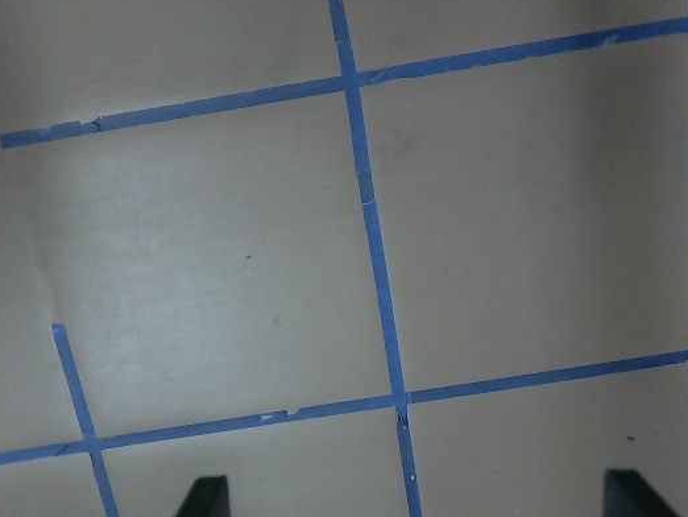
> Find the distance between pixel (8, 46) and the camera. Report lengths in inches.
16.8
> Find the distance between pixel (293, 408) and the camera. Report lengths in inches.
19.0
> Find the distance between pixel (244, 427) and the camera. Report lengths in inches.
19.2
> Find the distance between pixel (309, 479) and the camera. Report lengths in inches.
19.5
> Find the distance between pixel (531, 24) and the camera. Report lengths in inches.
16.2
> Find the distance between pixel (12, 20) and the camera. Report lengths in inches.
16.7
